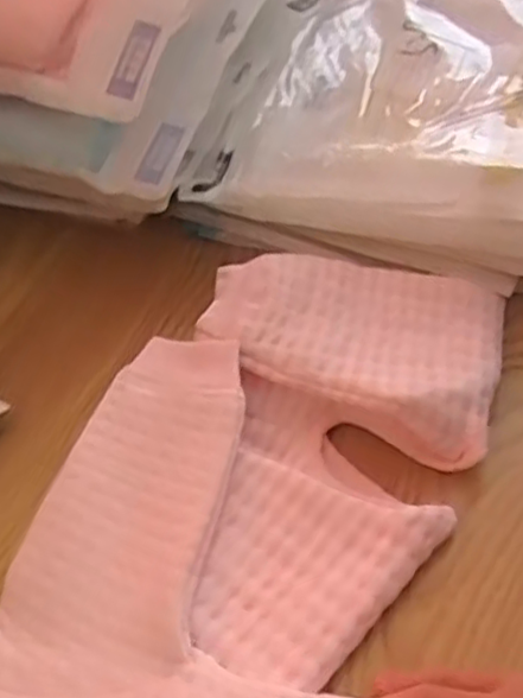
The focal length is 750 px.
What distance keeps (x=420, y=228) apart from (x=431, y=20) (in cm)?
22.7

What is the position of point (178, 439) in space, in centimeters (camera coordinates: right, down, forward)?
(-4.5, 5.3, 42.7)

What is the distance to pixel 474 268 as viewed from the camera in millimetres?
487

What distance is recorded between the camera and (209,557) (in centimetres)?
39.6

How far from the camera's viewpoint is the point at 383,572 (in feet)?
1.228

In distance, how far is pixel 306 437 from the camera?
1.474ft

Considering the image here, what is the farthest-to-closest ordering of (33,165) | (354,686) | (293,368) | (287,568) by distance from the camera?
(33,165) → (293,368) → (287,568) → (354,686)

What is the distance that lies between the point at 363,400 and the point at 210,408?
8.7 centimetres

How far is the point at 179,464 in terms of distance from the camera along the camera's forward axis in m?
0.419

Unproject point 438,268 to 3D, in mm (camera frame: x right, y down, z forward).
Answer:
(121, -53, 508)

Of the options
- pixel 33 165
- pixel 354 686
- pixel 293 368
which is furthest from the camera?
pixel 33 165

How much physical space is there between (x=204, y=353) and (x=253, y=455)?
6.9cm

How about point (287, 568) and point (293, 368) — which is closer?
point (287, 568)

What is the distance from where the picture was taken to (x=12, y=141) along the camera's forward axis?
527 mm

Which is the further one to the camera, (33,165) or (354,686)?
(33,165)

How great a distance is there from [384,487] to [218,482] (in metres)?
0.097

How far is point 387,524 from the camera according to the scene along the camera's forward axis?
38.7 cm

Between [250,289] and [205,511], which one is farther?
[250,289]

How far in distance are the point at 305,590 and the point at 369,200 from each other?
247 millimetres

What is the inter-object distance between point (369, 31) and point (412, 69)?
51mm

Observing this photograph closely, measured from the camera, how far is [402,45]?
596 mm

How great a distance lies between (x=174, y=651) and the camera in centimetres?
35.8

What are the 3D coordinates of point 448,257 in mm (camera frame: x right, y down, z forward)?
(124, -59, 491)
